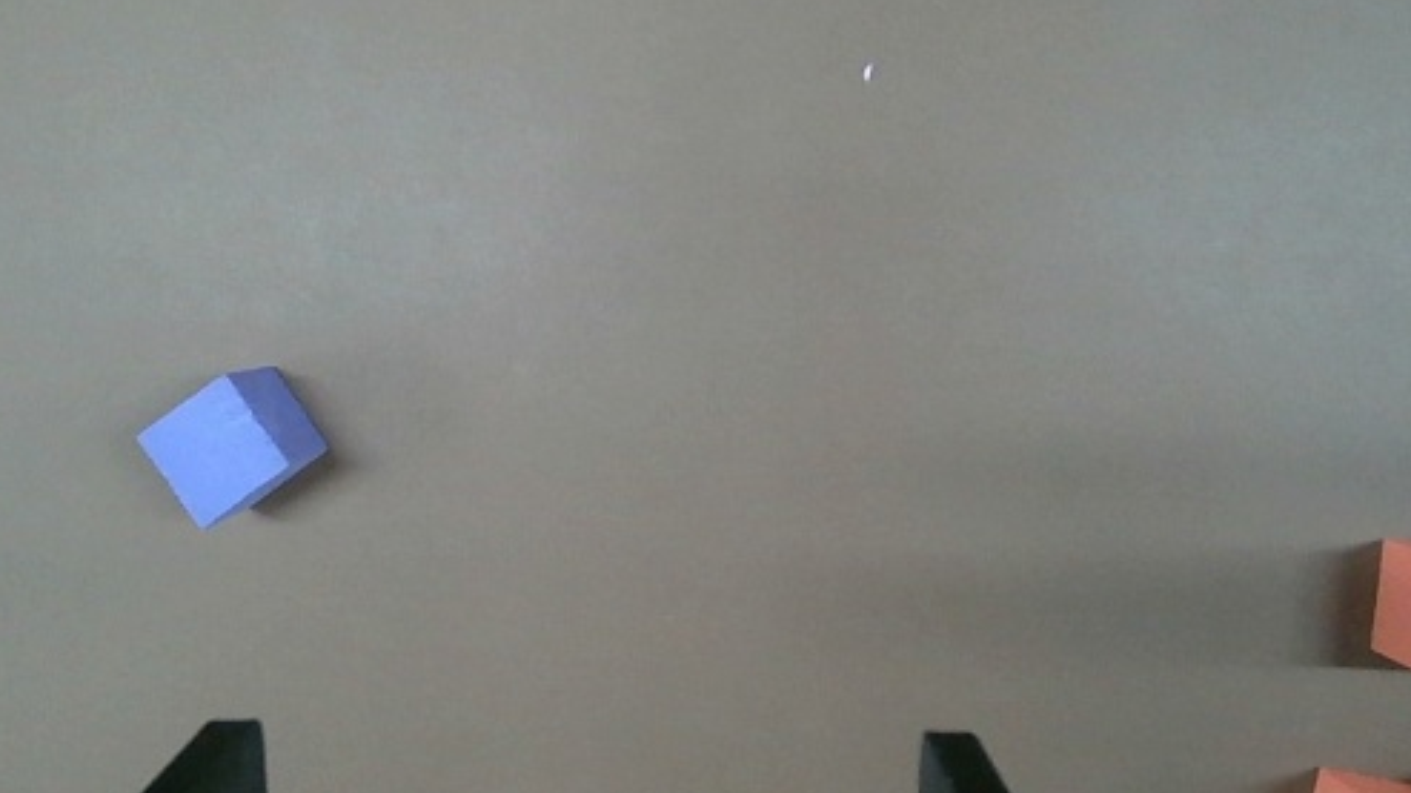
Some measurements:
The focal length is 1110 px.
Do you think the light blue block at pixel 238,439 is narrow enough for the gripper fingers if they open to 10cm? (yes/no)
yes
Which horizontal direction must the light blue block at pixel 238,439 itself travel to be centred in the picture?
right
